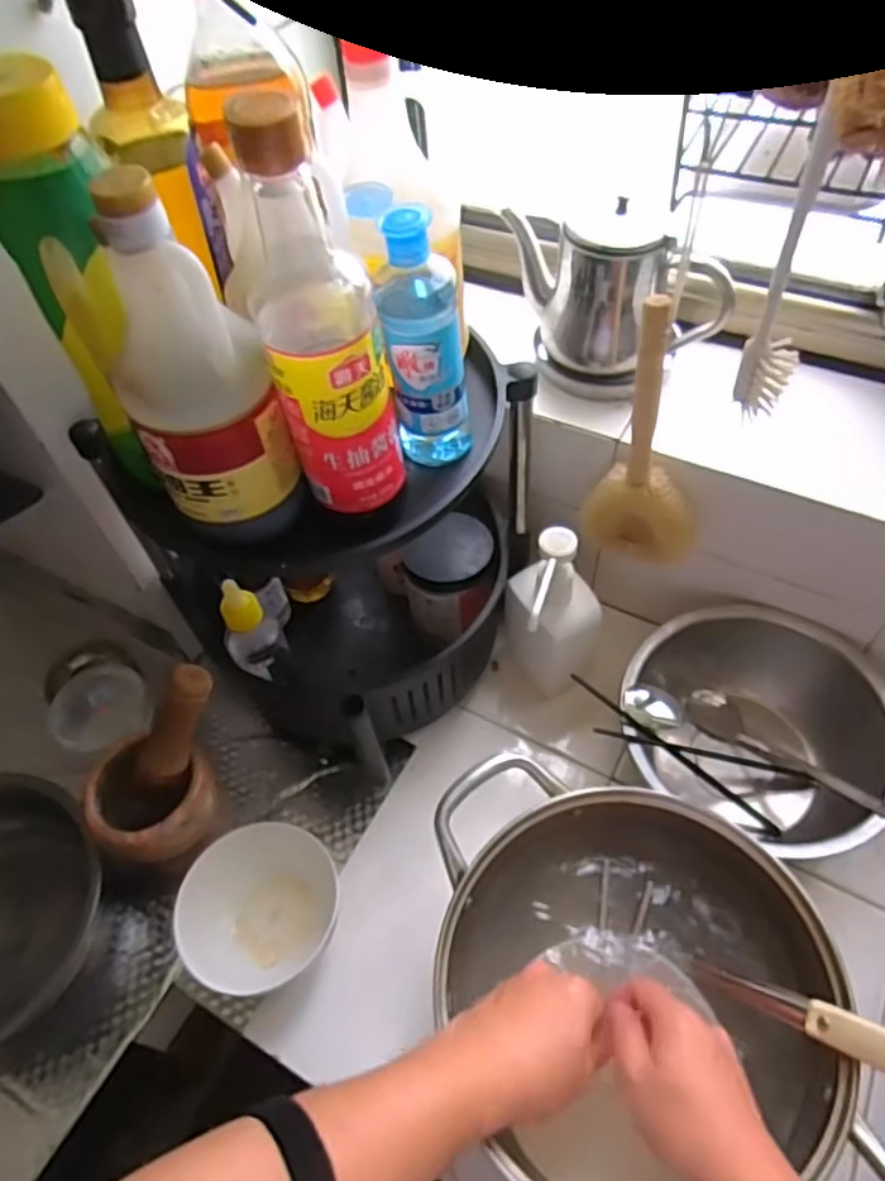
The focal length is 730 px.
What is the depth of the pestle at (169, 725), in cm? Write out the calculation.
Edges: (193, 663), (155, 788)
Real size ≈ 10.0 cm
Apparent size = √((193 − 155)² + (788 − 663)²) = 131 px
Depth = focal length × real size / apparent size = 730 × 10.0 / 131 = 55.7 cm
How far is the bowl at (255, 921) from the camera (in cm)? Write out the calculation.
Edges: (258, 822), (258, 997)
Real size ≈ 14.3 cm
Apparent size = 997 − 822 = 175 px
Depth = focal length × real size / apparent size = 730 × 14.3 / 175 = 59.7 cm
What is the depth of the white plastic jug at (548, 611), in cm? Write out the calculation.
Edges: (537, 538), (583, 669)
Real size ≈ 12.4 cm
Apparent size = √((583 − 537)² + (669 − 538)²) = 139 px
Depth = focal length × real size / apparent size = 730 × 12.4 / 139 = 65.1 cm
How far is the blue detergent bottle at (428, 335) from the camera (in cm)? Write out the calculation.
Edges: (406, 204), (433, 467)
Real size ≈ 16.3 cm
Apparent size = √((433 − 406)² + (467 − 204)²) = 264 px
Depth = focal length × real size / apparent size = 730 × 16.3 / 264 = 45.1 cm
